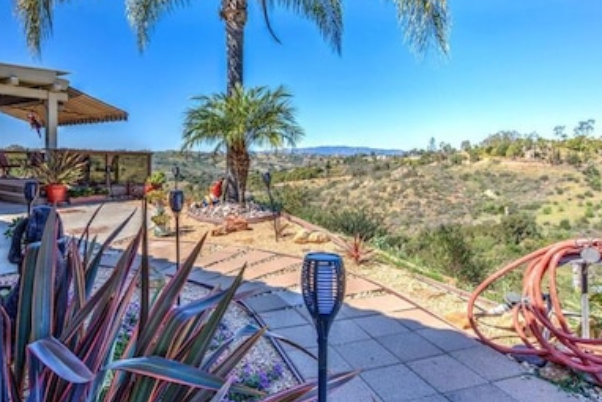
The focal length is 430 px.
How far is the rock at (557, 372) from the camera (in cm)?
272.1
